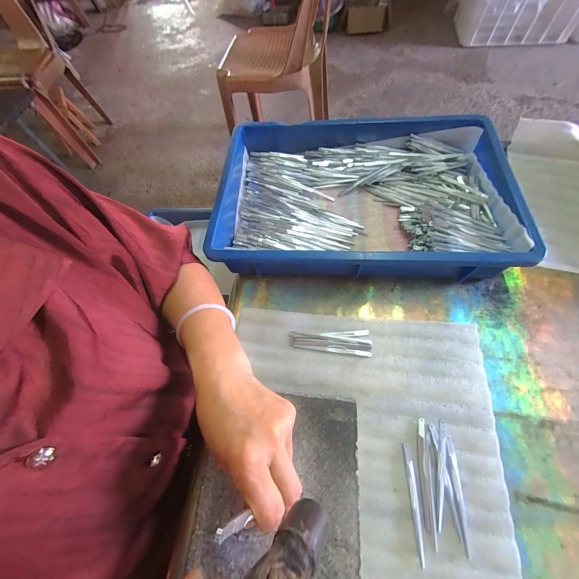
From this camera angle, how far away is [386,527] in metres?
0.271

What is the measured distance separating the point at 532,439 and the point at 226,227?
49.4 cm

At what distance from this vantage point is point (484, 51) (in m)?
1.600

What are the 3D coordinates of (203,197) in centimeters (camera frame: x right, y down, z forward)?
(-43.3, -46.3, 133.0)

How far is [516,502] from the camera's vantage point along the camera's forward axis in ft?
0.901

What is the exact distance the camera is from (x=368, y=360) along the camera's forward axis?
0.347m

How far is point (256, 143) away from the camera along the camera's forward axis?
0.497 meters

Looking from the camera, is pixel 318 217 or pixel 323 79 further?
pixel 323 79

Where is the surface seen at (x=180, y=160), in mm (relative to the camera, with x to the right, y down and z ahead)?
(-607, -718, 1463)

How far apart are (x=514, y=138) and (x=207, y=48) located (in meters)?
2.445

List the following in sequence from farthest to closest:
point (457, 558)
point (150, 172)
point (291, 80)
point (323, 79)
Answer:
point (150, 172)
point (323, 79)
point (291, 80)
point (457, 558)

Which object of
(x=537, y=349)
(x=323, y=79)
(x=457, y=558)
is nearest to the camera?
(x=457, y=558)

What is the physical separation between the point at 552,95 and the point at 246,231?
1.998 metres

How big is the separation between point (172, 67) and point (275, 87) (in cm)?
170.3

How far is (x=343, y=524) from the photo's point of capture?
0.765ft

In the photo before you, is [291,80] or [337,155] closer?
[337,155]

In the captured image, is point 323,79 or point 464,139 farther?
point 323,79

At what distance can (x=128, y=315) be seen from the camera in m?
0.261

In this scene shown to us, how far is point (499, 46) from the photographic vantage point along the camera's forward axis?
1.671 m

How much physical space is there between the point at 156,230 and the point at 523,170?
1.978 ft

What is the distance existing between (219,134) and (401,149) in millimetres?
1348

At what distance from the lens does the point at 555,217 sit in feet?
1.364

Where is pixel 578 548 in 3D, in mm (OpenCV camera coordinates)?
(282, 252, 256)
